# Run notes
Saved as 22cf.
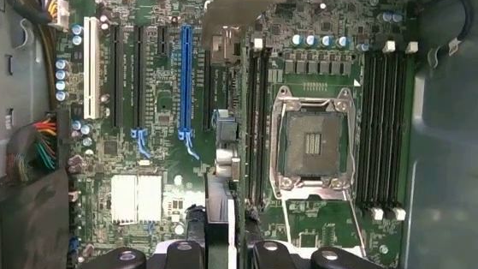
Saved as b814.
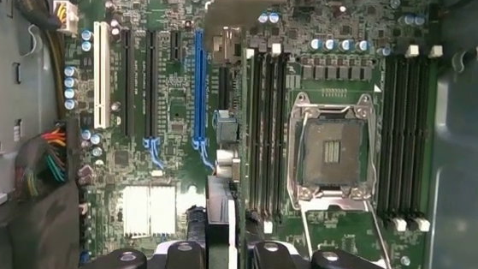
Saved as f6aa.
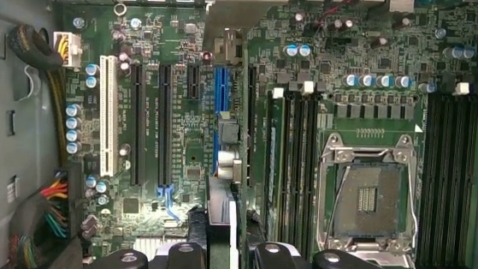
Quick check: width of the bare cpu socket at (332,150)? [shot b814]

Looks like 5.1cm.

